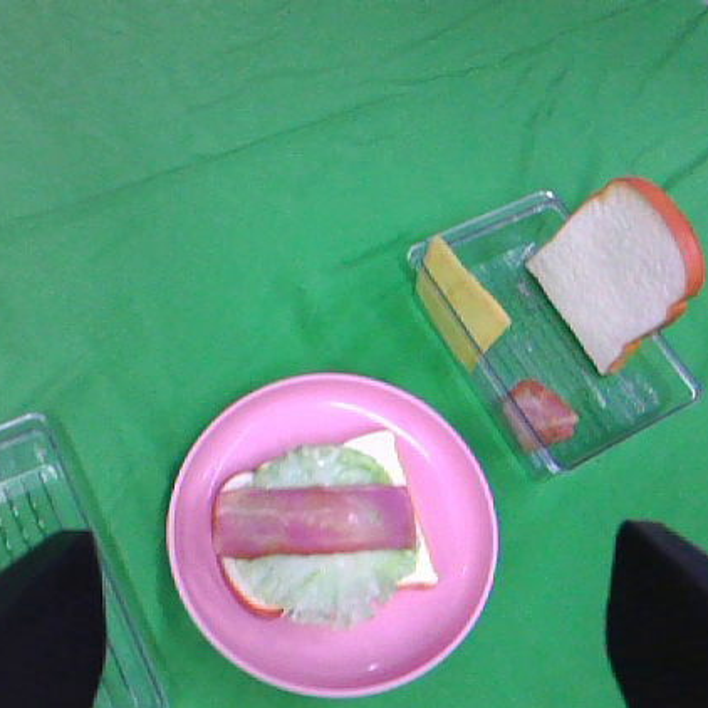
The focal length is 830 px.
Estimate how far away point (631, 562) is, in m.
0.11
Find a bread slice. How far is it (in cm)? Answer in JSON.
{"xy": [619, 272], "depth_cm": 58.3}
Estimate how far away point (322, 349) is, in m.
0.61
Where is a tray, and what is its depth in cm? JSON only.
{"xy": [494, 244], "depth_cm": 66.9}
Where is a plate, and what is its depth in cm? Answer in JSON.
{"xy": [366, 658], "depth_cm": 51.3}
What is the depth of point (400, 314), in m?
0.63
